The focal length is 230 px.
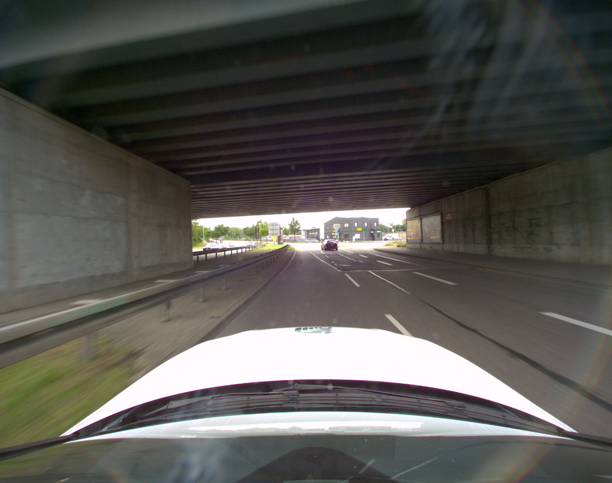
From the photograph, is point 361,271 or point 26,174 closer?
point 26,174

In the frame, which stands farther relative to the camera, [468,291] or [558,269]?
[558,269]

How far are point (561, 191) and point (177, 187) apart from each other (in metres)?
18.5

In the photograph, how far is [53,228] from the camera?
227 inches

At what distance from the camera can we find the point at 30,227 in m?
5.29

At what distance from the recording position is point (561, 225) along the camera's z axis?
10932 mm

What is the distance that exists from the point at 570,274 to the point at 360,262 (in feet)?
31.3

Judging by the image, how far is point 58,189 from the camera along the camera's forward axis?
5.89 metres

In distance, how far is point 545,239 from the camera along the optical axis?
1172cm

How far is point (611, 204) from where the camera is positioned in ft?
29.8

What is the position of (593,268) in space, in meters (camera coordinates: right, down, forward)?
(11.10, 1.09, 8.97)

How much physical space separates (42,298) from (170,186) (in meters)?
6.45

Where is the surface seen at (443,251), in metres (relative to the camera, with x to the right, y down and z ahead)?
(12.01, 0.96, 20.68)

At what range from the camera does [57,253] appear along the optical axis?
5.85 metres

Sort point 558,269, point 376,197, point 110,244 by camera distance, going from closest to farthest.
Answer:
point 110,244 → point 558,269 → point 376,197

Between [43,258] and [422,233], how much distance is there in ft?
87.0

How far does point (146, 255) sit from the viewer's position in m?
8.99

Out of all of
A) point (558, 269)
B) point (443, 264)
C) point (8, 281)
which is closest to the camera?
point (8, 281)

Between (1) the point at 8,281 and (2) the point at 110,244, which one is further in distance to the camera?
(2) the point at 110,244

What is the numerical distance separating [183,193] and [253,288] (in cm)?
785

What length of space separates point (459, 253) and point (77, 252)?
21285mm

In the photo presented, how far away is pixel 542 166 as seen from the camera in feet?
39.1

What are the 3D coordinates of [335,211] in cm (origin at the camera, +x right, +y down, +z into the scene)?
(325, -370, 2998)
